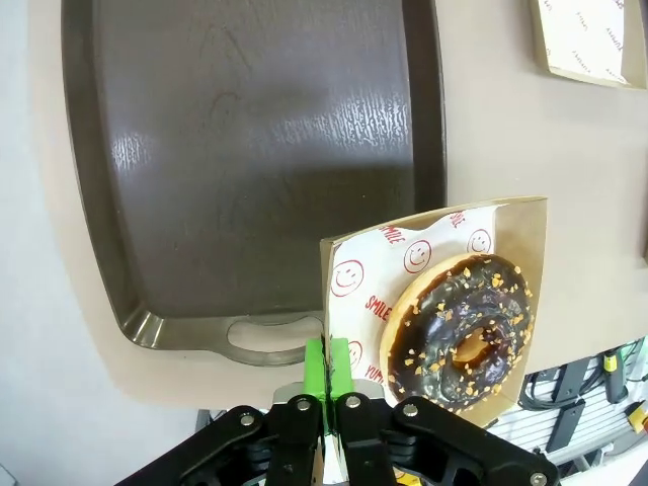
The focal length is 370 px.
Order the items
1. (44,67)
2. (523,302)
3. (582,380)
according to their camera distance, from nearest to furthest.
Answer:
(523,302) → (44,67) → (582,380)

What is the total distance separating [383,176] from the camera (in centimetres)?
27.9

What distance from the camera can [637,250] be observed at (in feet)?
1.01

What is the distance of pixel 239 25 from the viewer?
0.776 feet

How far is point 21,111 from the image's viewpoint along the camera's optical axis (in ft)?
0.82

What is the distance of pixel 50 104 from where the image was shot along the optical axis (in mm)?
251

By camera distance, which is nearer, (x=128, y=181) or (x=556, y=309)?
(x=128, y=181)

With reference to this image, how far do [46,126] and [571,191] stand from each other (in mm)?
494

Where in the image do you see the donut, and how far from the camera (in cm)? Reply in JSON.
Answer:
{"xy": [461, 335], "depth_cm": 16.1}

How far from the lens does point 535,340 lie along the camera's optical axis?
344mm

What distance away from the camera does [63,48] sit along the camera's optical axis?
0.703 feet

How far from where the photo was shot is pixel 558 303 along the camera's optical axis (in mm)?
328

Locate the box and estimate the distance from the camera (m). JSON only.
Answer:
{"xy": [354, 274], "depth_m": 0.152}

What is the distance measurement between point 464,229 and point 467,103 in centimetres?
15.1

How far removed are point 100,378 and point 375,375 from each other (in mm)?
354

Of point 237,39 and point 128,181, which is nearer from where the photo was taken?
point 237,39

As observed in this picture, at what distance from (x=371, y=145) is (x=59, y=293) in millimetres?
346

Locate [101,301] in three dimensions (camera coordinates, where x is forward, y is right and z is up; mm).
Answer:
(320, -223, -54)

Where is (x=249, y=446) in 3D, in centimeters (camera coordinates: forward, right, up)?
(9.2, -2.1, -5.6)
